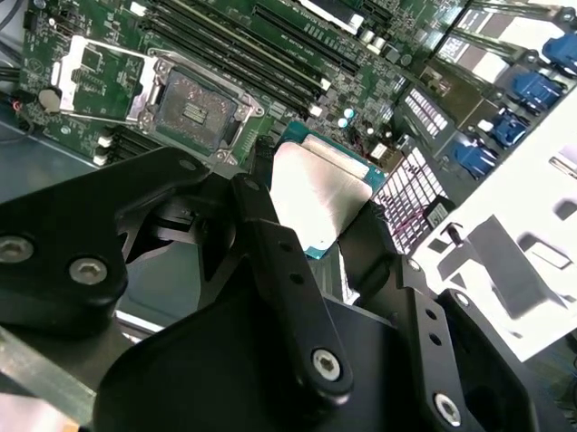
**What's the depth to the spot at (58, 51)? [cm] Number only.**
28.6

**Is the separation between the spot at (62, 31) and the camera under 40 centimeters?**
Yes

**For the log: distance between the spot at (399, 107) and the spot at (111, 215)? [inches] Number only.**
10.5

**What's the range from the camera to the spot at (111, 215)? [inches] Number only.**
2.9

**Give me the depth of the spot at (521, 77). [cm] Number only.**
17.6

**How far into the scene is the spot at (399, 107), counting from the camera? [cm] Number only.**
29.1

